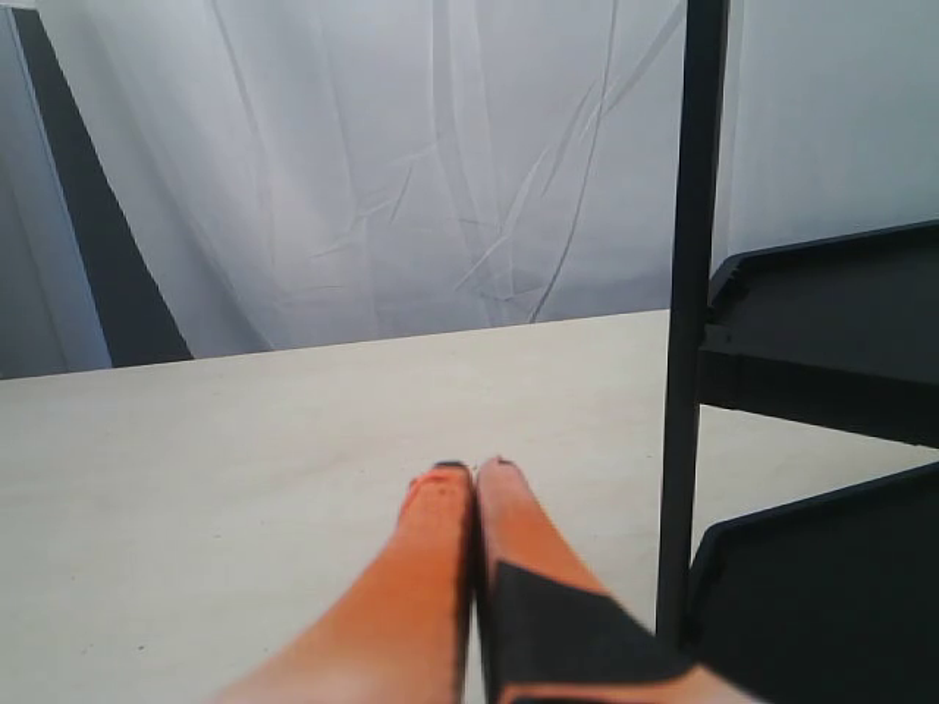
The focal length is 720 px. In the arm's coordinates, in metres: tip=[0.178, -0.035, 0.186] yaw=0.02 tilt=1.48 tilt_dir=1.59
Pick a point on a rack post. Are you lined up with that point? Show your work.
Rack post: pixel (690, 324)
Spot straight below the gripper: below the image
Offset right in the image ≈ 0.081 m
Offset up in the image ≈ 0.147 m
Image right, in the arm's axes = (cos(yaw), sin(yaw)) = (cos(0.02), sin(0.02)) = (1.000, 0.020)
Image up, in the arm's axes = (-sin(yaw), cos(yaw)) = (-0.020, 1.000)
Move = offset right · image right + offset up · image up = 0.081 · (1.000, 0.020) + 0.147 · (-0.020, 1.000) = (0.078, 0.149) m
Goal = tip + move = (0.178, -0.035) + (0.078, 0.149) = (0.256, 0.114) m
Length of the move = √(0.078² + 0.149²) = 0.168 m
Lined up (within 0.02 m)? 0.168 ≥ 0.02, so no
